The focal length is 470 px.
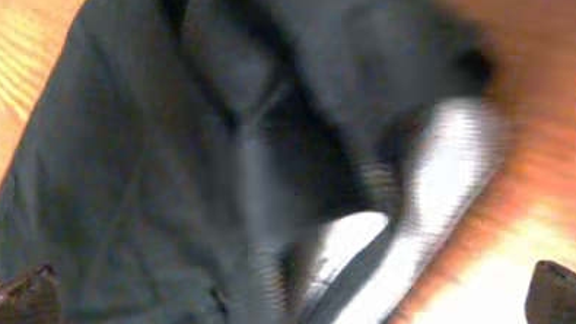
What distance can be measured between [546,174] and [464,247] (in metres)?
0.039

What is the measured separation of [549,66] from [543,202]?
1.95 inches

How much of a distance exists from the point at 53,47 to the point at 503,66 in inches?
13.21

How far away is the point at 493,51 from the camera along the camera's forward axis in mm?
181

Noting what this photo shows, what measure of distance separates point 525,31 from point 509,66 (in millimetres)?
14

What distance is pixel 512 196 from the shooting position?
0.566 feet

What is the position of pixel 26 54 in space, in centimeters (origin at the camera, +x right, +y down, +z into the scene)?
(-22.1, -9.1, 39.5)

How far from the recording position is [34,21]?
0.397 m

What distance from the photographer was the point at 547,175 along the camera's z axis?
16.7 cm

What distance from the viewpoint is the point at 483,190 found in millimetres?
178

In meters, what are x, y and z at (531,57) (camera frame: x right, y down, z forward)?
(0.091, -0.039, 0.173)

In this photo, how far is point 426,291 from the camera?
0.187 meters

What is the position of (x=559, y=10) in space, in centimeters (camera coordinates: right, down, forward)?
(10.0, -5.6, 16.9)

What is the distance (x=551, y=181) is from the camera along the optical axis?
166 mm

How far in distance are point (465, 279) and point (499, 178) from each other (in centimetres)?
4.0

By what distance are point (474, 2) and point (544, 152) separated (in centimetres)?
6.6

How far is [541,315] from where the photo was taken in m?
0.091

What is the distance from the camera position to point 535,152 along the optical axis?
0.170 m
